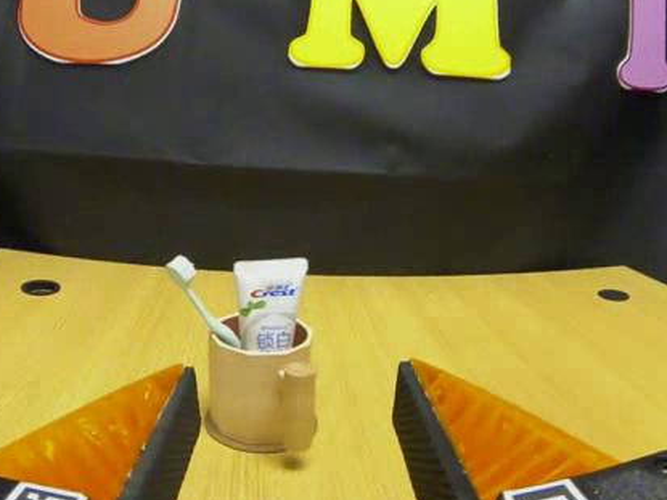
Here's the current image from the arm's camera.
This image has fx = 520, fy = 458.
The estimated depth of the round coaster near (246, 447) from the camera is 345 millimetres.
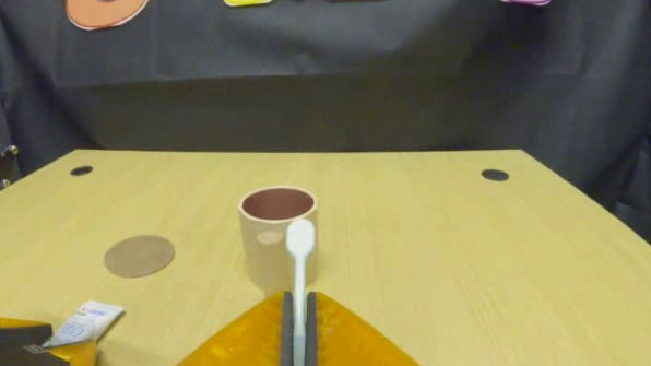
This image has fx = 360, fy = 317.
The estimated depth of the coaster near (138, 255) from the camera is 370 millimetres.
